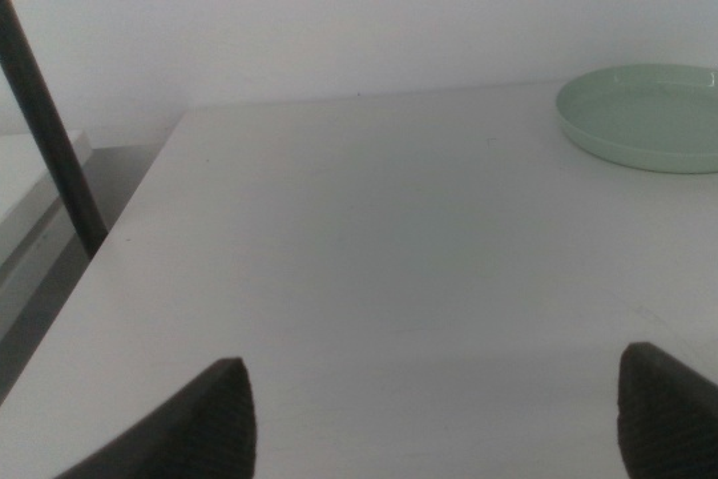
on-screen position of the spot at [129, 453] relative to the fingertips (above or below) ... below
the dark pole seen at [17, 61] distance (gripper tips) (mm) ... 357
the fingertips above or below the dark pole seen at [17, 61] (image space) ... below
